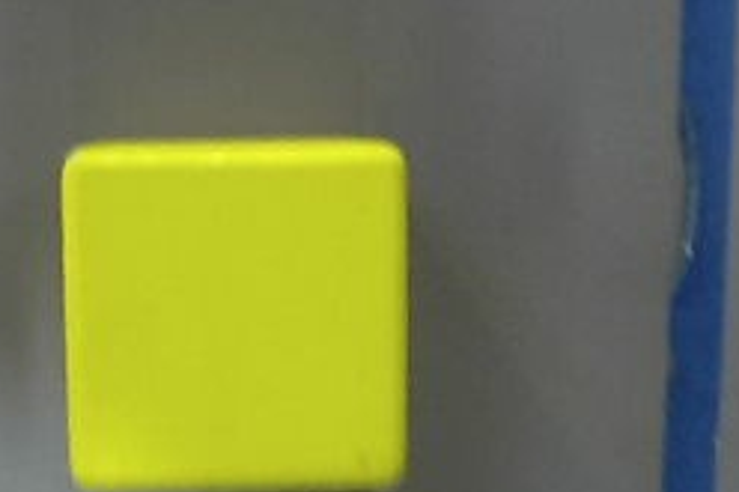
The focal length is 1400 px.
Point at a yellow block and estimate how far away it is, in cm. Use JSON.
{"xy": [233, 314], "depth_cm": 19.7}
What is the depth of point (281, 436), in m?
0.201
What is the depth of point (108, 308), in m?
0.197
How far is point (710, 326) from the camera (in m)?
0.252
